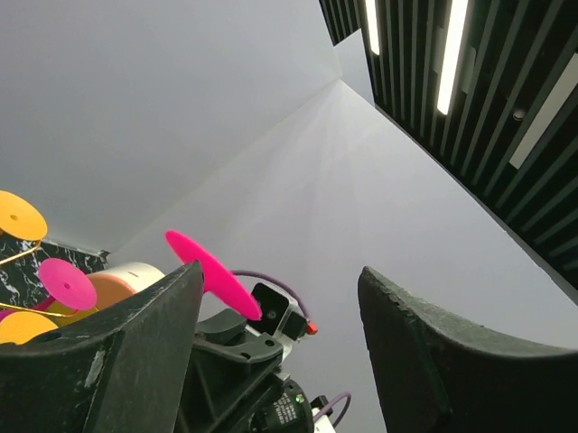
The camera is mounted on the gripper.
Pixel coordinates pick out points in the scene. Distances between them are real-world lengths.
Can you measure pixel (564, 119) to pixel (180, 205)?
About 2.283 m apart.
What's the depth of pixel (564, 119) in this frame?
2.078 m from the camera.
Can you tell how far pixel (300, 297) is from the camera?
Roughly 0.902 m from the viewpoint.
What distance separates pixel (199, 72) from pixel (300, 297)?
The distance is about 0.615 m.
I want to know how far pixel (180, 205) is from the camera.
1.154 m or so.
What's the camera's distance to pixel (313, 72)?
Depth: 1.066 m.
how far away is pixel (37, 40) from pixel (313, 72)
I get 0.700 m.
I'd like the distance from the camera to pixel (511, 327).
Its depth is about 0.721 m.
